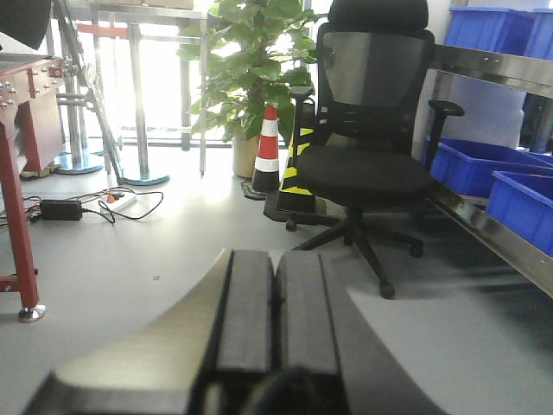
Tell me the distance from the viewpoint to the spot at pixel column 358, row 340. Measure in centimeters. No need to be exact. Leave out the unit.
8
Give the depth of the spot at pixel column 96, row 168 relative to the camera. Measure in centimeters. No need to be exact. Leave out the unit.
262
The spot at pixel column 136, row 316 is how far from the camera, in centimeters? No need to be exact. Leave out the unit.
143
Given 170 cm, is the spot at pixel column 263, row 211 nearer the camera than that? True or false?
false
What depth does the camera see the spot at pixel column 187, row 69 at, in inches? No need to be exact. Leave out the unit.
112
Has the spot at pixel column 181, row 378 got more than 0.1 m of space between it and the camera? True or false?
false
